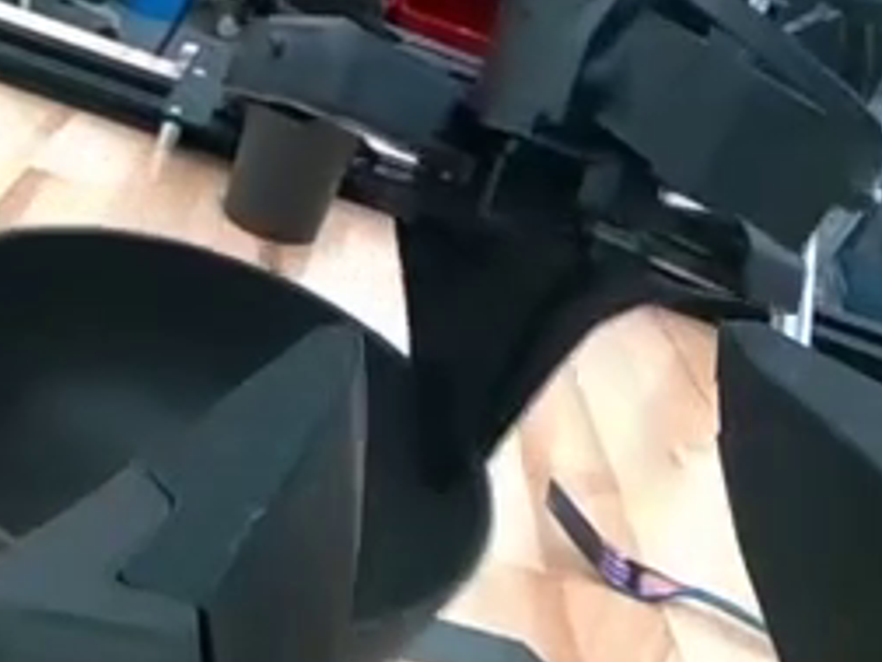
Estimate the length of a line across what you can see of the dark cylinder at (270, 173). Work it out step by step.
Real size ≈ 5.9 cm
Edges: (235, 163), (332, 191)
Apparent size = √((332 − 235)² + (191 − 163)²) = 101 px
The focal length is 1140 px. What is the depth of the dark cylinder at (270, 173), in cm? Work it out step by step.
Distance from the camera = focal length × real size ÷ apparent size = 1140 × 5.9 ÷ 101 = 66.6 cm
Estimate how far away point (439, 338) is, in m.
0.307
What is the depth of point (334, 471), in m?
0.088
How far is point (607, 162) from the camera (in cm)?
29.0
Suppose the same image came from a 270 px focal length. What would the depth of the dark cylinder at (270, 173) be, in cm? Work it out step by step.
Distance from the camera = focal length × real size ÷ apparent size = 270 × 5.9 ÷ 101 = 15.8 cm
